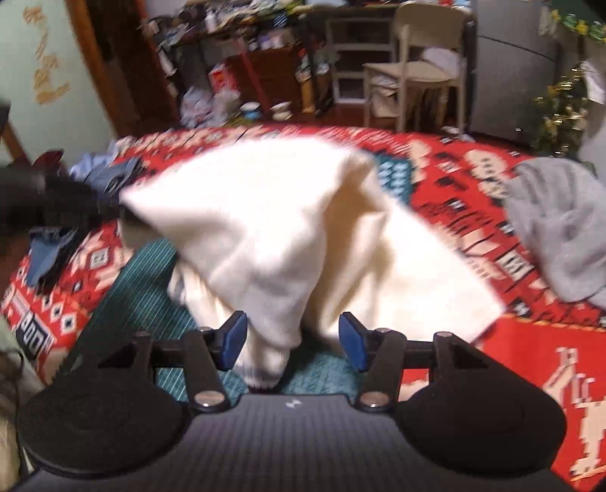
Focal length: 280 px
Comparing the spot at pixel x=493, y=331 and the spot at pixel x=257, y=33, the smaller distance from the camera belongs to the spot at pixel x=493, y=331.
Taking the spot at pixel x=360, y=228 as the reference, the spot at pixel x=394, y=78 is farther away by 0.758 meters.
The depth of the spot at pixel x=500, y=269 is 0.217 meters.
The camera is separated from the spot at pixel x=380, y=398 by 0.055 meters.
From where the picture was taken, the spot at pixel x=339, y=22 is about 1.389 meters away.
